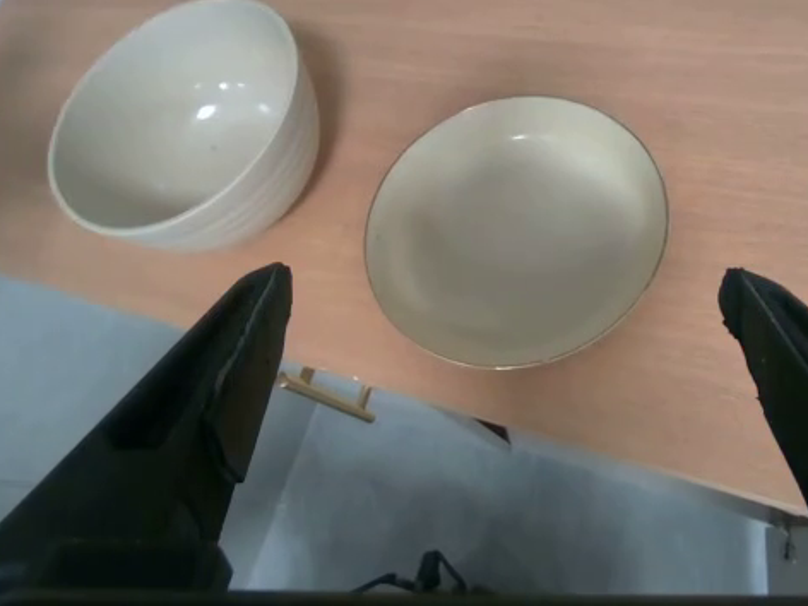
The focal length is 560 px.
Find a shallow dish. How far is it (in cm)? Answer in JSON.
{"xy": [519, 230], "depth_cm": 26.1}
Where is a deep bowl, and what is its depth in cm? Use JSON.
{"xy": [182, 120], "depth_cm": 33.2}
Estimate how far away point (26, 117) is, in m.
0.383
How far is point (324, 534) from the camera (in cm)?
102.1
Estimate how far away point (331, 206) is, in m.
0.293
